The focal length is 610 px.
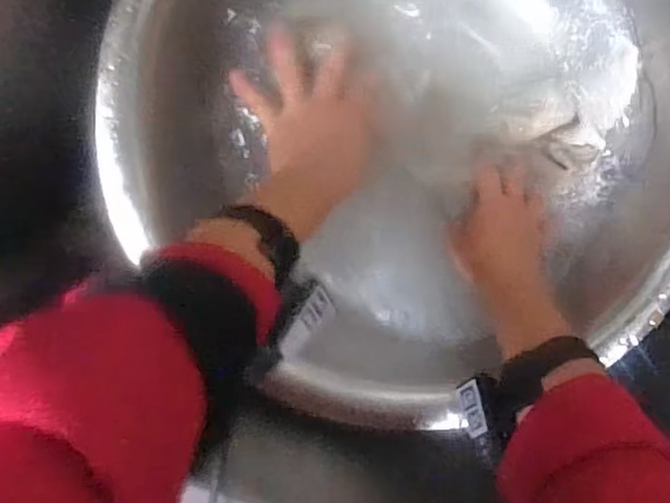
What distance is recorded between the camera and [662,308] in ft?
1.530

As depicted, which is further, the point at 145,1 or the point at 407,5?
the point at 407,5

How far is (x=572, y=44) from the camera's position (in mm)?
495

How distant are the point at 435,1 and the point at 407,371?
1.081 ft

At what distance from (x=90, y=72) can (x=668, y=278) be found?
1.503 feet

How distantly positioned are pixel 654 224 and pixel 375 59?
11.09 inches

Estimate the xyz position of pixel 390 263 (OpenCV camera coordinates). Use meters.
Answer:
(0.053, 0.009, 0.558)

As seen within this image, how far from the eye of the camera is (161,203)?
0.486 meters

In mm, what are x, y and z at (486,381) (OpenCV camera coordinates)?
(112, 94, 447)

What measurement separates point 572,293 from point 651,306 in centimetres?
8.5

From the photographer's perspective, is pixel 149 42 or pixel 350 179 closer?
pixel 149 42

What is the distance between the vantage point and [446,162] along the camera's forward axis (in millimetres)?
549

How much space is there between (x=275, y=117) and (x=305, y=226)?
98 millimetres

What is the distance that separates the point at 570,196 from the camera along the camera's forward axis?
0.547 meters

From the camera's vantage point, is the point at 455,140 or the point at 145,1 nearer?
the point at 145,1

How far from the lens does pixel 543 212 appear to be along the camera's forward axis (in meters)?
0.554

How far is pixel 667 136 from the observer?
476 millimetres

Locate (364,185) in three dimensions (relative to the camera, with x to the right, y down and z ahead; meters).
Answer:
(0.028, -0.061, 0.552)

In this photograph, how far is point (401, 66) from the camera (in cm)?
53.3

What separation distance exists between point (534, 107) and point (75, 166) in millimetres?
373

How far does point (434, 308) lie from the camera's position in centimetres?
55.5
